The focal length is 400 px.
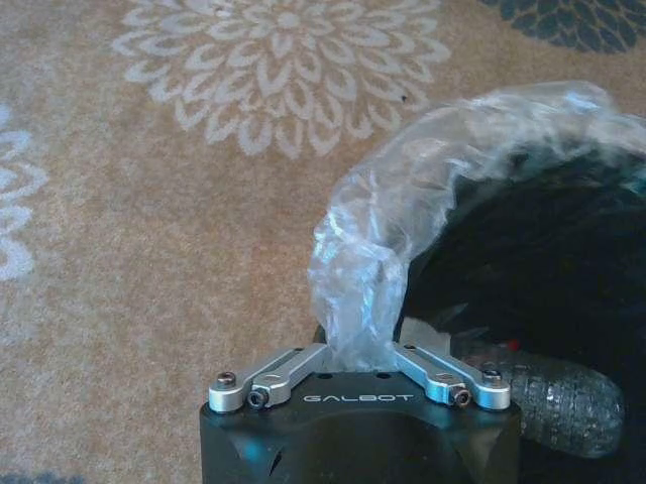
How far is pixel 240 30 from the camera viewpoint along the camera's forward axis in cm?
53.7

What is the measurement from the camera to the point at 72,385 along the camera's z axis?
0.372 m

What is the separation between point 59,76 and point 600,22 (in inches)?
30.68

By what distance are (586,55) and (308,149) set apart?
0.455 m

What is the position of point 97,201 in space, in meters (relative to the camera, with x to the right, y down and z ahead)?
(-0.251, -0.051, 0.436)

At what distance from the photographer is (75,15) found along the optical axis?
0.518 metres

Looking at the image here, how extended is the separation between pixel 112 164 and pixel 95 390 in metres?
0.245

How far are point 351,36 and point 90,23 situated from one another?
34.7cm

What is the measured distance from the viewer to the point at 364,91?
0.523 m

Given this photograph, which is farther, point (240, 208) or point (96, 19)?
point (96, 19)

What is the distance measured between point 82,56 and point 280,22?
10.23 inches

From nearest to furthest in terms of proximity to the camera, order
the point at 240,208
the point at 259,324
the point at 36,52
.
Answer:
the point at 259,324
the point at 240,208
the point at 36,52

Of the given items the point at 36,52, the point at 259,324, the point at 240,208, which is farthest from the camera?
the point at 36,52

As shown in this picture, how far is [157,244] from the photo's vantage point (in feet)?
1.398

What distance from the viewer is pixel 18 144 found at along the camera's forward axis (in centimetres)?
44.9

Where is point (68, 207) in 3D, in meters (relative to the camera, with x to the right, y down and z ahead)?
(-0.279, -0.044, 0.430)

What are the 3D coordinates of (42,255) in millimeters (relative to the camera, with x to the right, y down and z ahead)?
(-293, 8, 410)

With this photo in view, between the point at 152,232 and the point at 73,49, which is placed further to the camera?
the point at 73,49

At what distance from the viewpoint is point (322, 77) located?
0.524m

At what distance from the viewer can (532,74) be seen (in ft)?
1.853

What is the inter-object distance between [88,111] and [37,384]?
0.310 metres

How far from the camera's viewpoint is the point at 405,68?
0.544 metres
